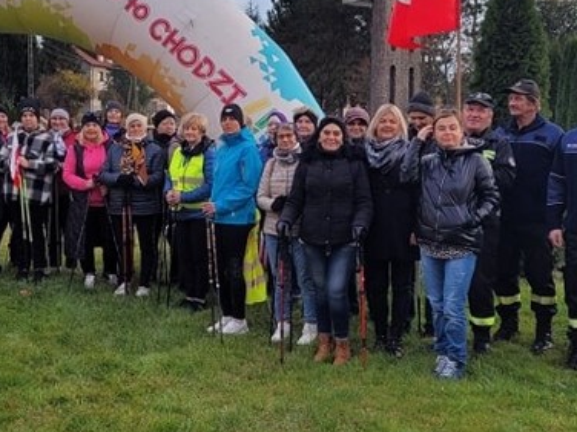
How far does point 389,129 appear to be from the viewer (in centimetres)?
625

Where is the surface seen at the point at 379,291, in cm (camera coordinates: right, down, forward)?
(68, 56, 644)

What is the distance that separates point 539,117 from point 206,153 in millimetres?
2698

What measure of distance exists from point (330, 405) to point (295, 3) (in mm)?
28994

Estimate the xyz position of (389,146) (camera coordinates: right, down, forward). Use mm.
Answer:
(720, -510, 6163)

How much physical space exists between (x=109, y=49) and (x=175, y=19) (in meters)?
0.80

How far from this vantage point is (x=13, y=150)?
817 cm

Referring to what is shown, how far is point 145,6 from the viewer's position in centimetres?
783

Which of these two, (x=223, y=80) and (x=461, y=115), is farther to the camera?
(x=223, y=80)

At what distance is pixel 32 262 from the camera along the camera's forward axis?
850 centimetres

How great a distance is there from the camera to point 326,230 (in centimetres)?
594

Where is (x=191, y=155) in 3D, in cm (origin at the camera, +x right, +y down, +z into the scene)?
(-84, -52, 721)

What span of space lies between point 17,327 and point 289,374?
233 centimetres

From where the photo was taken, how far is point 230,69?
302 inches

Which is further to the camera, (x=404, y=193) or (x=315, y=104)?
(x=315, y=104)

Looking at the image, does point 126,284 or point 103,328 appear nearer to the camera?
point 103,328

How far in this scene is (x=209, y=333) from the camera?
21.8 feet

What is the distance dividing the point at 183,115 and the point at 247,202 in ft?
5.36

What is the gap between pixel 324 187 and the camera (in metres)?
5.94

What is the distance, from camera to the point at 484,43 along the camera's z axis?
9.56m

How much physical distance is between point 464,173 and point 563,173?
0.90m
